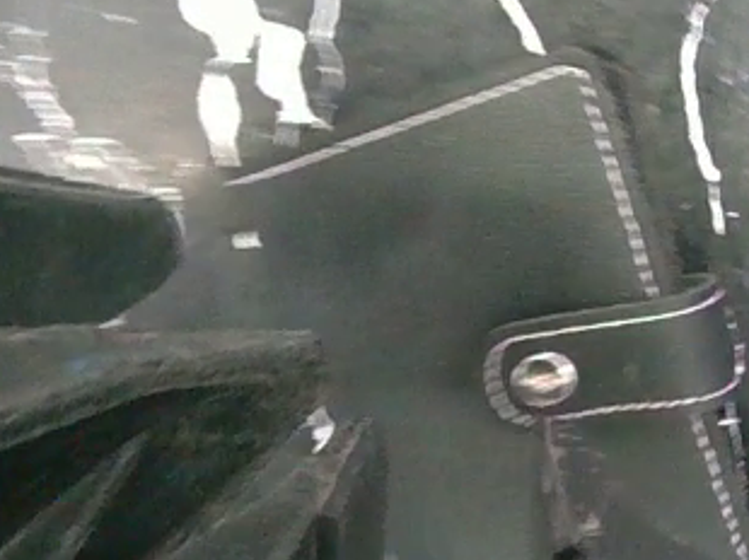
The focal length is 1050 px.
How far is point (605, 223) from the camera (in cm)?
17.9
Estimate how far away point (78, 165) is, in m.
0.21
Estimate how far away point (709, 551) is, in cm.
20.6
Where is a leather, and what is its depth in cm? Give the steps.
Location: (651, 351)
Edge pixels: (489, 398), (734, 333)
Span in the image = √((734 − 489)² + (398 − 333)²) = 253 px
Actual span ≈ 4.6 cm
Distance from the camera = focal length × actual span ÷ span in the image = 1050 × 4.6 ÷ 253 = 19.1 cm
